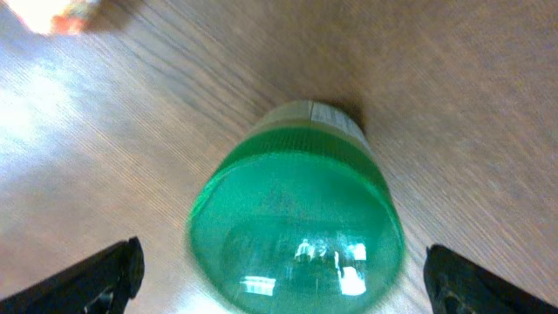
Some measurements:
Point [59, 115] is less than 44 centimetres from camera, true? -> Yes
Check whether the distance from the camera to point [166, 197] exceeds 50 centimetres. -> No
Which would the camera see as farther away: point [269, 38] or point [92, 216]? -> Point [92, 216]
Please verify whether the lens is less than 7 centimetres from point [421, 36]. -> No
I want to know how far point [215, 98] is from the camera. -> 15.8 centimetres
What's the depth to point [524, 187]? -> 15.1 centimetres
